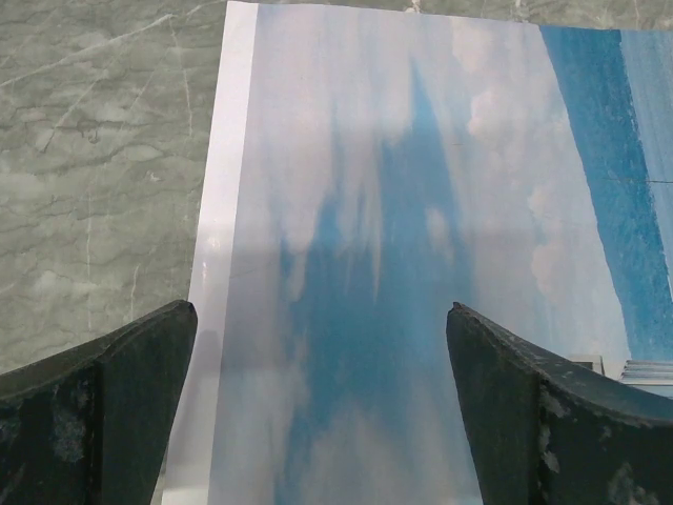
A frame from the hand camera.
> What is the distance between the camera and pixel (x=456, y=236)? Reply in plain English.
Maybe 18.3cm.
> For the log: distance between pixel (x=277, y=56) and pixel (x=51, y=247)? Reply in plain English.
It comes to 12.6cm.
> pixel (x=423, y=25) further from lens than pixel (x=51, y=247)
yes
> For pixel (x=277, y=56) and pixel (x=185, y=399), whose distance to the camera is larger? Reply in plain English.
Pixel (x=277, y=56), I'd say.
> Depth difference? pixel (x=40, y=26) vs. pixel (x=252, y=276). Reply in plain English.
That's about 3.9cm.
